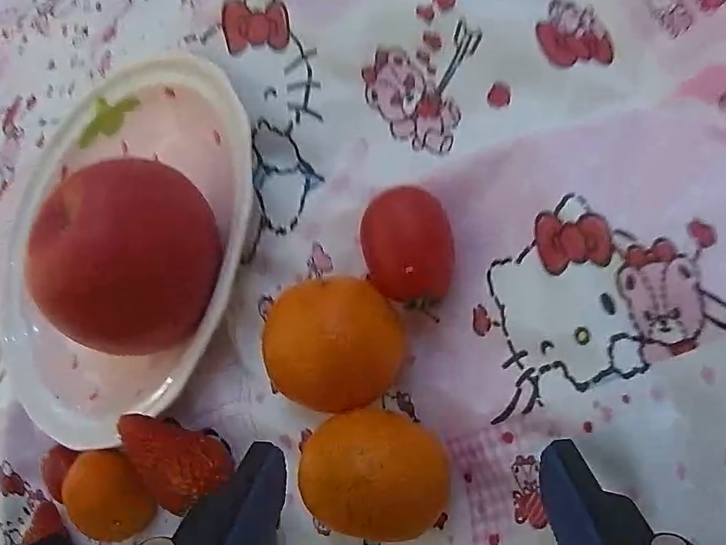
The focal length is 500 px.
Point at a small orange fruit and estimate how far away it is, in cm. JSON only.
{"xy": [371, 473], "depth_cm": 12.9}
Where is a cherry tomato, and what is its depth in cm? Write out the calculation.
Pixel: (407, 242)
Endpoints: (400, 186), (415, 304)
Span in pixels = sqrt((415 - 400)^2 + (304 - 186)^2) = 119 px
True span ≈ 3.6 cm
Depth = focal length * true span / span in pixels = 500 * 3.6 / 119 = 15.1 cm
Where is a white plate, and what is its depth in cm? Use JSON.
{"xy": [190, 120], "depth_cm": 21.4}
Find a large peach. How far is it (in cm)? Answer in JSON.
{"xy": [127, 249], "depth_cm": 15.3}
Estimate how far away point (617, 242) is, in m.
0.129
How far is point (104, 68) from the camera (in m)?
0.240
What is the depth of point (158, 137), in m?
0.227
